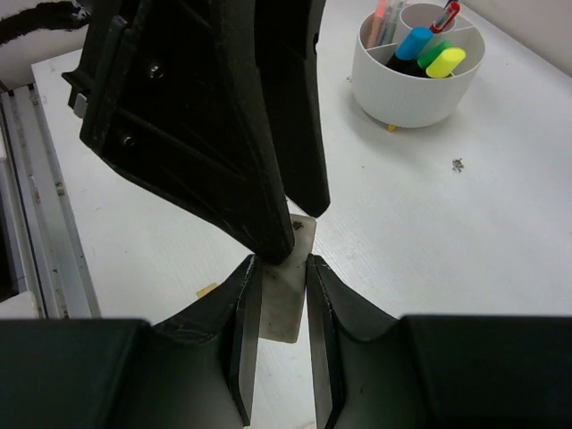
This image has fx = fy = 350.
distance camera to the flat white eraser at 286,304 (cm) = 14
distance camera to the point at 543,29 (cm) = 52
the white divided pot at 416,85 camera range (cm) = 38
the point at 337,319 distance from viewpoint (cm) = 8
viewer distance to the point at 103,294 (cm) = 36
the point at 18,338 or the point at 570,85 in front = point at 18,338
